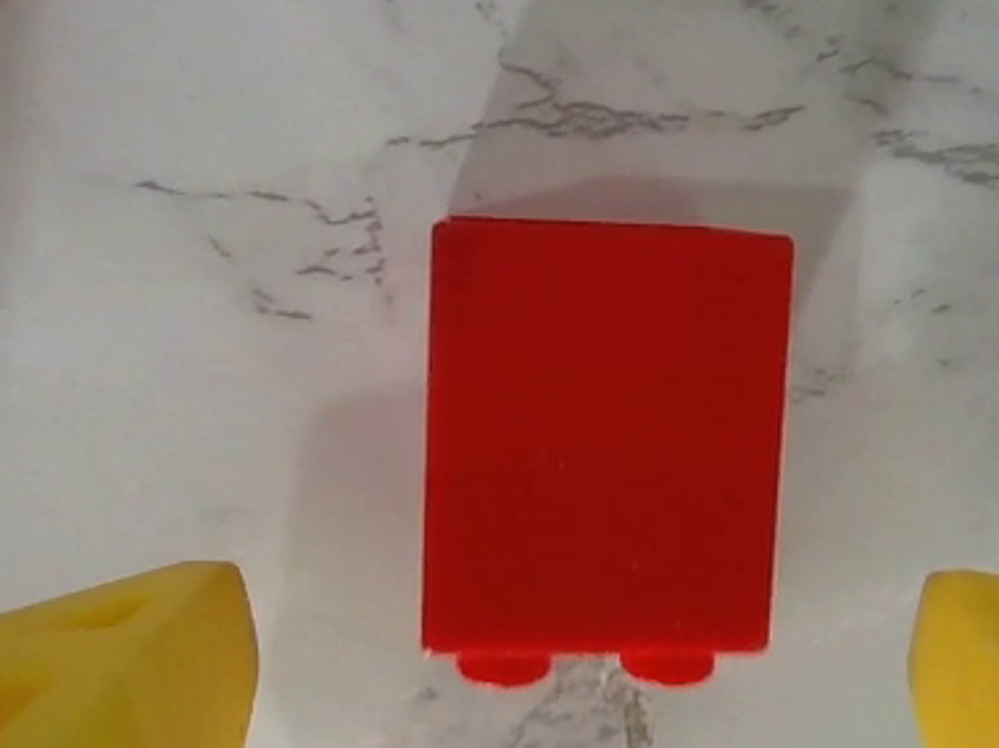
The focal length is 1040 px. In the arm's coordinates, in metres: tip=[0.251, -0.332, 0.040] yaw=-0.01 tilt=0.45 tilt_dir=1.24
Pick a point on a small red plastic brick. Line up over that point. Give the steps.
Small red plastic brick: at (610, 441)
Where the gripper would land: (584, 619)
Error right in the image ≈ 0.002 m
Error up in the image ≈ 0.017 m
Image right, in the arm's axes = (cos(yaw), sin(yaw)) = (cos(-0.01), sin(-0.01)) = (1.000, -0.010)
Image up, in the arm's axes = (-sin(yaw), cos(yaw)) = (0.010, 1.000)
Move = error right × image right + error up × image up = 0.002 × (1.000, -0.010) + 0.017 × (0.010, 1.000) = (0.002, 0.017) m
New position = tip + move = (0.251, -0.332) + (0.002, 0.017) = (0.253, -0.315) m
Length of the move = √(0.002² + 0.017²) = 0.017 m
Lined up before moving (within 0.02 m)? 0.017 < 0.02, so yes
